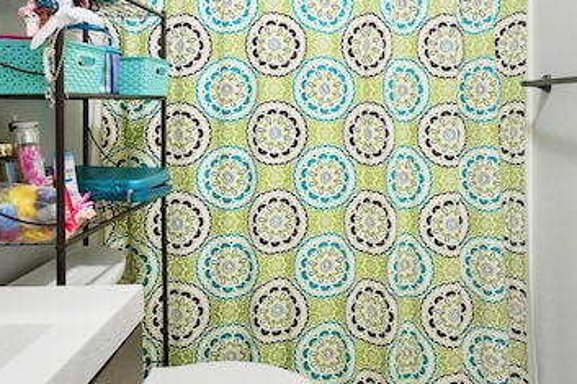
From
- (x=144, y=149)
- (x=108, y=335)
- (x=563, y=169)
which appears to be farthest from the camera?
(x=144, y=149)

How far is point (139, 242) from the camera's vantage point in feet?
6.41

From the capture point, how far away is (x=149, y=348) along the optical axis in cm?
202

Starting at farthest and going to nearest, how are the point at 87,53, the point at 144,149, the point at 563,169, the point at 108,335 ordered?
1. the point at 144,149
2. the point at 563,169
3. the point at 87,53
4. the point at 108,335

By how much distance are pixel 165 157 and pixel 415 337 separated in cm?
102

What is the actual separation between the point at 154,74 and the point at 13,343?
826 mm

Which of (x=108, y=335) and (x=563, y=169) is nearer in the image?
(x=108, y=335)

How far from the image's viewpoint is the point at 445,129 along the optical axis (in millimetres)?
1846

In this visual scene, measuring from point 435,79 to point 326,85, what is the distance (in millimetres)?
361

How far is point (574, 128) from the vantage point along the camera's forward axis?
153 cm

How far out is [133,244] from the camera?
1962 millimetres

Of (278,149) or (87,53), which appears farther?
(278,149)

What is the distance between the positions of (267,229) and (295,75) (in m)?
0.51

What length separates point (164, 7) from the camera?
185 cm

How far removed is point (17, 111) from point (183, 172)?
1.79ft

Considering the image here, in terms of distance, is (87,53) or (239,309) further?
(239,309)

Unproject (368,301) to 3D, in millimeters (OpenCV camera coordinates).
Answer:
(272, 362, 1962)

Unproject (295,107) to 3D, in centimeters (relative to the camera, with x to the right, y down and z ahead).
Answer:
(2, -28, 187)

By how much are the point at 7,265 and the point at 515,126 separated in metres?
1.53

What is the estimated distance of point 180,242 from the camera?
77.1 inches

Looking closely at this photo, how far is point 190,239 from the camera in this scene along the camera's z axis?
6.42 ft

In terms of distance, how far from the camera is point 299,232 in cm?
194

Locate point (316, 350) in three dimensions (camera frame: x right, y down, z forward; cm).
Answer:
(10, 52, 200)
